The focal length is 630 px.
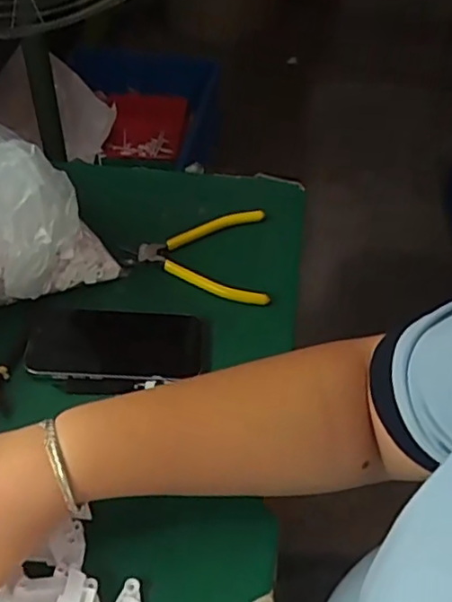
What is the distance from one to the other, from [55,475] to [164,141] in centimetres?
166.1

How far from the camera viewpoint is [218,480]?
0.39 metres

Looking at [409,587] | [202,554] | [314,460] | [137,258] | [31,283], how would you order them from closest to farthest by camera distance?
[409,587], [314,460], [202,554], [31,283], [137,258]

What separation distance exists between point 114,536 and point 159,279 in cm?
24.7

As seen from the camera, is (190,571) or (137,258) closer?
(190,571)

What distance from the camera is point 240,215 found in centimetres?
63.9

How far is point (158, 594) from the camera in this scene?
40.8 centimetres

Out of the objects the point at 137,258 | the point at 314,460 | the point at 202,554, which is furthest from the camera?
the point at 137,258

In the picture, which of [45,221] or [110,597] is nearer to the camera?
[110,597]

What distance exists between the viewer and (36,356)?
0.61 meters

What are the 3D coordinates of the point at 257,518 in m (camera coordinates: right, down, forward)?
(0.023, 0.160, 0.456)

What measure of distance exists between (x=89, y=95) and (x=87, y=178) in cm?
134.8

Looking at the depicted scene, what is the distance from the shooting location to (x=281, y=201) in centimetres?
67.6

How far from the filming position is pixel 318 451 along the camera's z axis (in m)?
0.38

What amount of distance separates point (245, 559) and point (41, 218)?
0.28 meters

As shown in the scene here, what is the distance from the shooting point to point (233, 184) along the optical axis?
67.8 centimetres

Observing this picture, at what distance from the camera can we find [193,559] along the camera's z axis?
428mm

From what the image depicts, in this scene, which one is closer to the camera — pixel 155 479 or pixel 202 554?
pixel 155 479

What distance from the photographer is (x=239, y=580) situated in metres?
0.42

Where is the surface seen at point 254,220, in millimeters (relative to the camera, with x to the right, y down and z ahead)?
(29, -82, 644)

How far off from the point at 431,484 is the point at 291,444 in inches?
4.14

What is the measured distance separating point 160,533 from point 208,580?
0.05m

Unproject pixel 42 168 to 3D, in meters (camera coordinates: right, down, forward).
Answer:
(-0.126, -0.091, 0.431)
